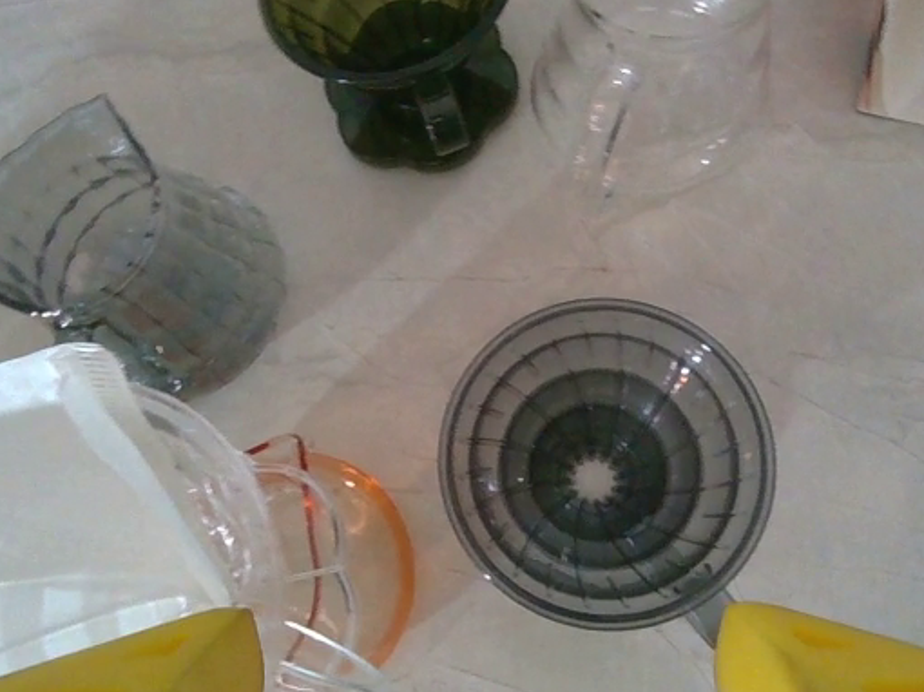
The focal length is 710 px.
Prompt: is the grey dripper at [609, 464] thinner than 0.05 m across
Write 1 for yes and 0 for no.
Response: 0

Prompt: What is the distance between the camera and the grey dripper at [609, 464]? No need to be exact.
Response: approximately 0.30 m

